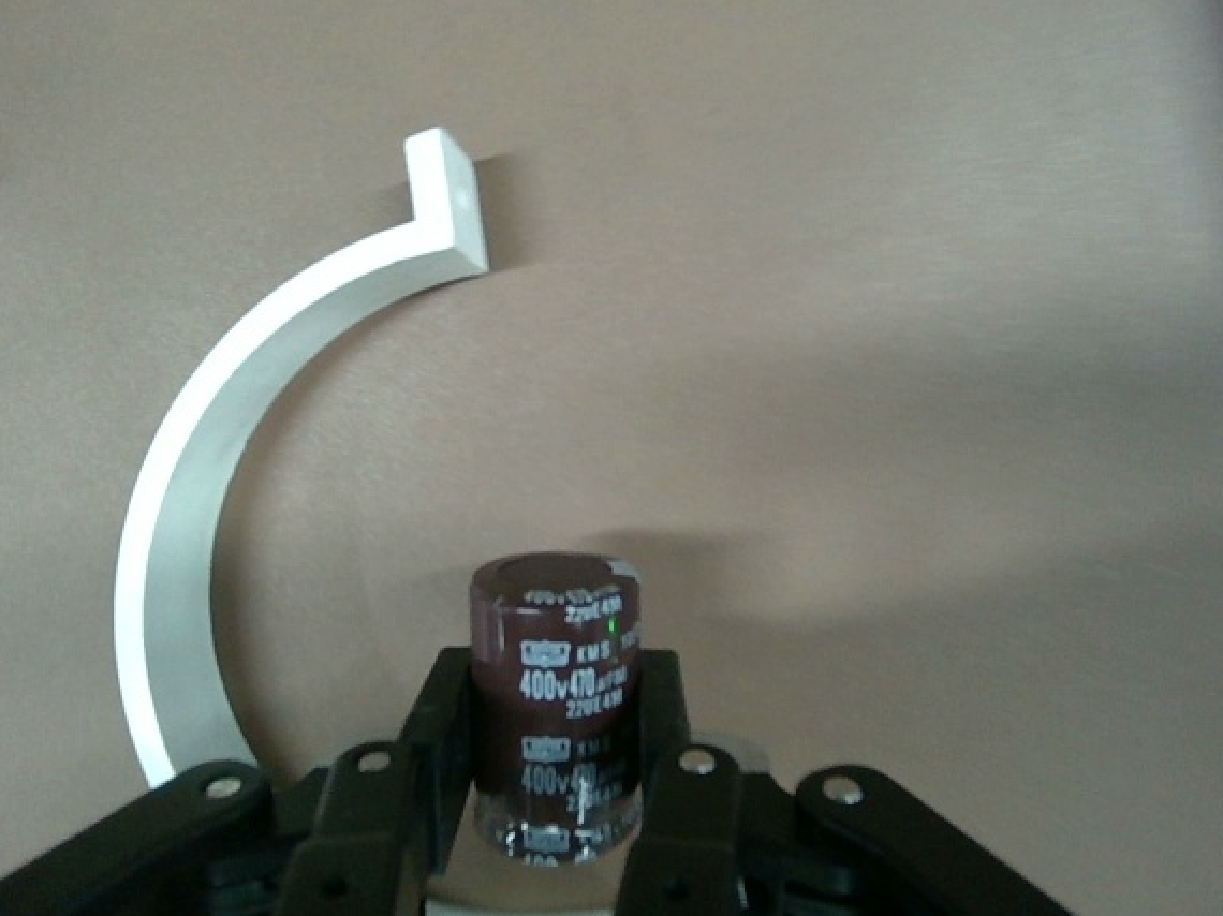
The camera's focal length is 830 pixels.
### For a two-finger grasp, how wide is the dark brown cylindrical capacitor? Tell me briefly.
The dark brown cylindrical capacitor measures 26 mm across.

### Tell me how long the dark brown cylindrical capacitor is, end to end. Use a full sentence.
The longest visible dimension of the dark brown cylindrical capacitor is 51 mm.

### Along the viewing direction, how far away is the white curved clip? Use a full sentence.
The distance from the camera to the white curved clip is 175 mm.

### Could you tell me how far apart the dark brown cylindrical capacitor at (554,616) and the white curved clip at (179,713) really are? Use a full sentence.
Measured point to point, the dark brown cylindrical capacitor at (554,616) and the white curved clip at (179,713) are 99 mm apart.

